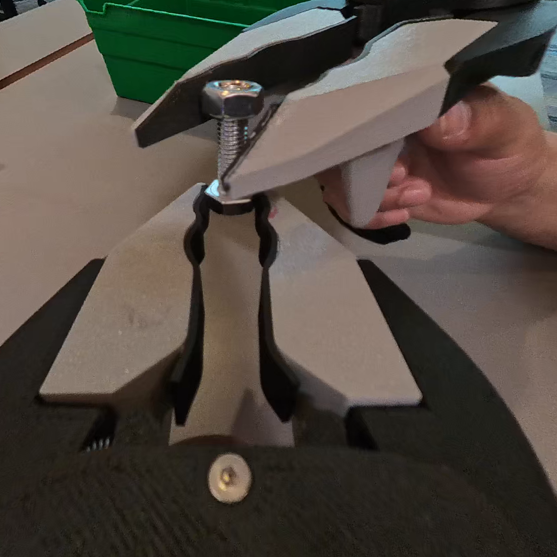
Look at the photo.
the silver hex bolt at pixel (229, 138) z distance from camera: 103 mm
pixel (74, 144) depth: 319 mm
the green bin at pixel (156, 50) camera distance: 307 mm
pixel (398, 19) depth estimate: 135 mm
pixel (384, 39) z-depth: 108 mm
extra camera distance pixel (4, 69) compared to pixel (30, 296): 159 mm
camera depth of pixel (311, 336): 79 mm
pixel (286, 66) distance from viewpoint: 126 mm
